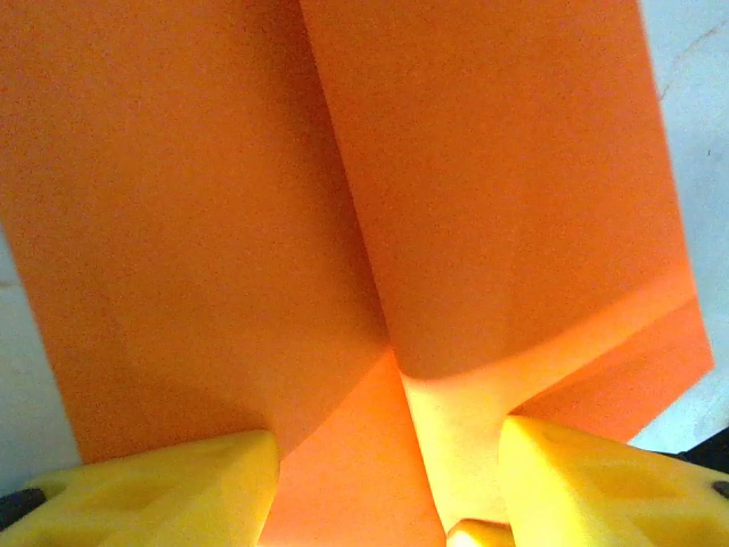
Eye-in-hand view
| estimated 3D distance, the spot at pixel (324, 43) to the paper at (228, 227) (centimetres) | 3 |
| the spot at pixel (414, 473) depth estimate (centimetres) | 12 |
| the spot at pixel (399, 231) depth value (centimetres) | 9 |
| the paper at (228, 227) range from camera (centimetres) | 7 |
| depth reading for the spot at pixel (127, 46) (centimetres) | 6 |
| the spot at pixel (287, 478) depth (from camera) (centimetres) | 9 |
| the spot at pixel (493, 35) camera distance (centimetres) | 8 |
